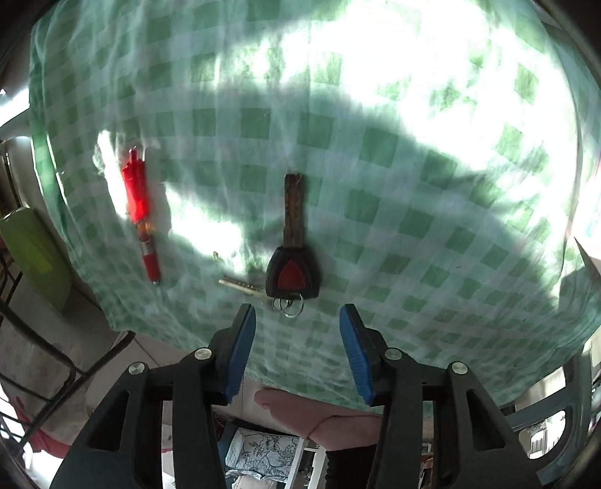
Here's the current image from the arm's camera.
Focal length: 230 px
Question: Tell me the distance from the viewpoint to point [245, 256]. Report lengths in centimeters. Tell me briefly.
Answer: From the viewpoint of this photo, point [245, 256] is 13.9 cm away.

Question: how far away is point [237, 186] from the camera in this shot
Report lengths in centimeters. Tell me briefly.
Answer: Measured from the camera, point [237, 186] is 10.8 cm away.

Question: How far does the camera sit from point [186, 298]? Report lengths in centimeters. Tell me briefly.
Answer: From where the picture was taken, point [186, 298] is about 19.9 cm away.

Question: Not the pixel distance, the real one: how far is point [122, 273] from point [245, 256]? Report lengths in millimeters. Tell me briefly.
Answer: The 3D distance between point [122, 273] and point [245, 256] comes to 185 mm.

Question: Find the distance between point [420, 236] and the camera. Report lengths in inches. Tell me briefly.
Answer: Point [420, 236] sits 3.8 in from the camera.

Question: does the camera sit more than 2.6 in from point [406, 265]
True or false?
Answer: True.

